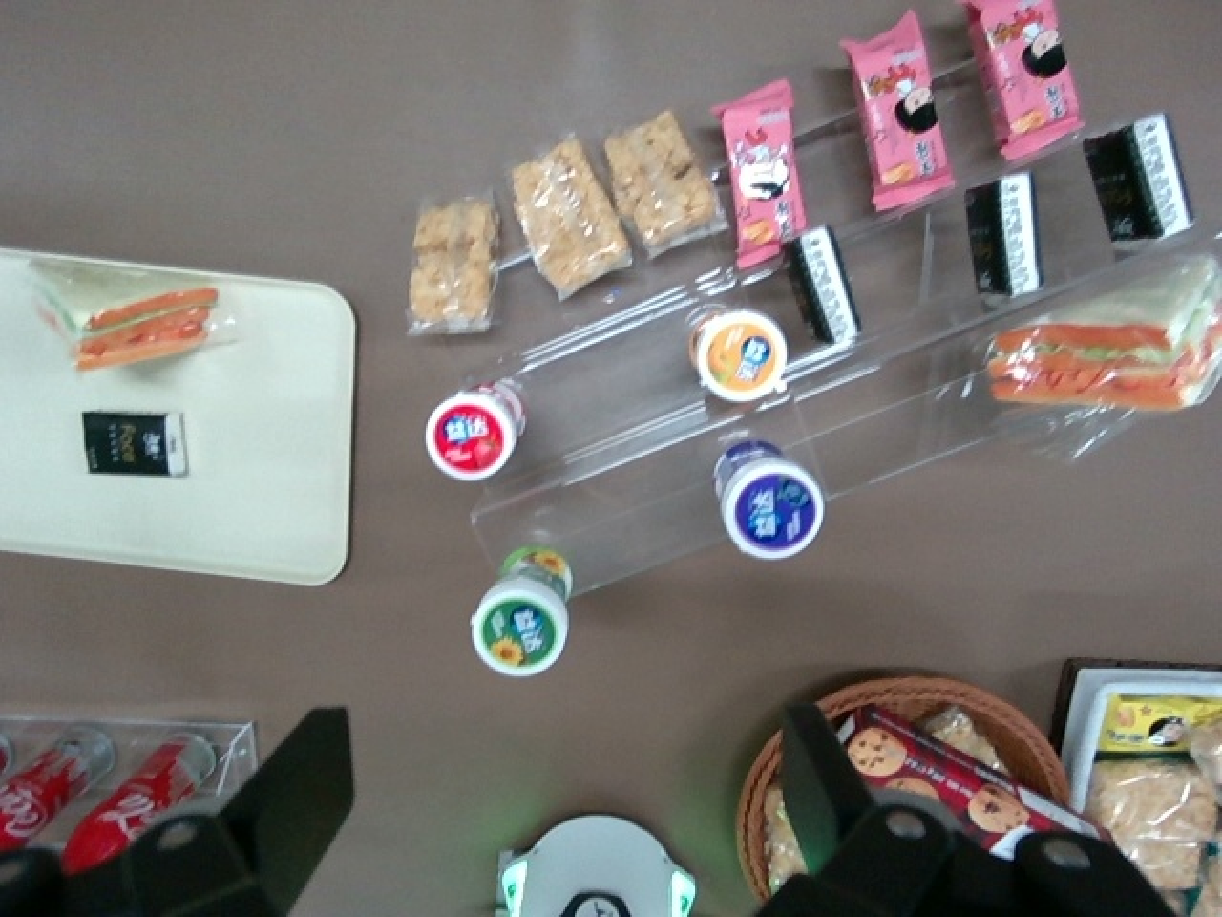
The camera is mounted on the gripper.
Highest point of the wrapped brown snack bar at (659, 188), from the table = 59 mm
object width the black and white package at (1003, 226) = 44 mm
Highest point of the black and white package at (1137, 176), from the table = 141 mm
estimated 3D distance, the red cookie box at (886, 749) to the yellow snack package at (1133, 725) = 243 mm
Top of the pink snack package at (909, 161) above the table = 67 mm
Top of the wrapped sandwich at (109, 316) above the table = 103 mm
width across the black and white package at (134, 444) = 53 mm
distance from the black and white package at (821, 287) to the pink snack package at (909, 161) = 144 mm
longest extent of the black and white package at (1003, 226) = 74 mm
